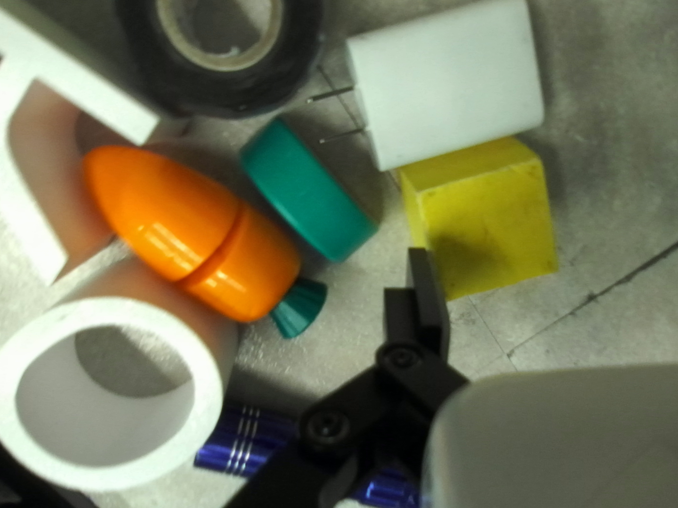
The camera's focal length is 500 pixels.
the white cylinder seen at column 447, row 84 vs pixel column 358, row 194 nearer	the white cylinder seen at column 447, row 84
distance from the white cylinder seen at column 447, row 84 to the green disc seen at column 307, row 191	5 centimeters
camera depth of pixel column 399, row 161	15 centimeters
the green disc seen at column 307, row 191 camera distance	15 centimeters
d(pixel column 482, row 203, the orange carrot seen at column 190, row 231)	9 centimeters
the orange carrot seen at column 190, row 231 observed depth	15 centimeters
